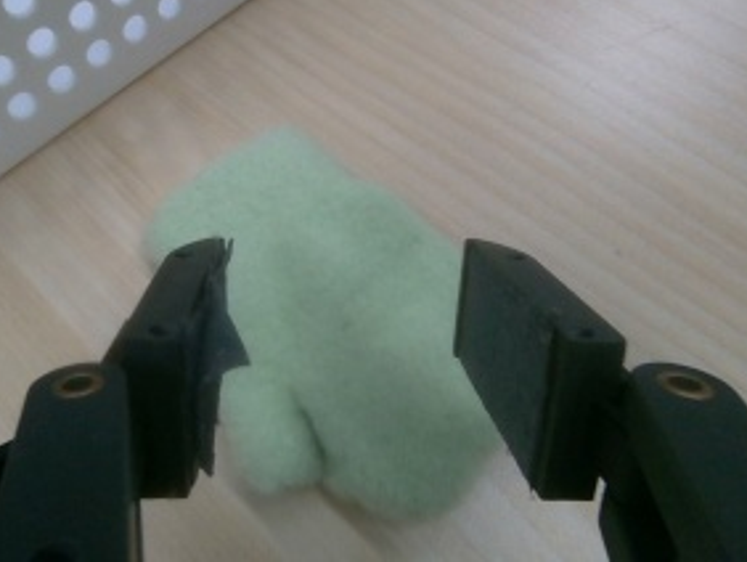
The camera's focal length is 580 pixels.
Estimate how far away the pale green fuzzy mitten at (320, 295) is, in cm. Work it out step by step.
True span ≈ 12.1 cm
Endpoints: (256, 141), (413, 515)
Apparent span = sqrt((413 - 256)^2 + (515 - 141)^2) = 406 px
Distance = focal length * true span / apparent span = 580 * 12.1 / 406 = 17.3 cm
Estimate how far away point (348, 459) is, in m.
0.15
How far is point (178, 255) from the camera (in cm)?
9.5
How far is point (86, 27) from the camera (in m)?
0.18
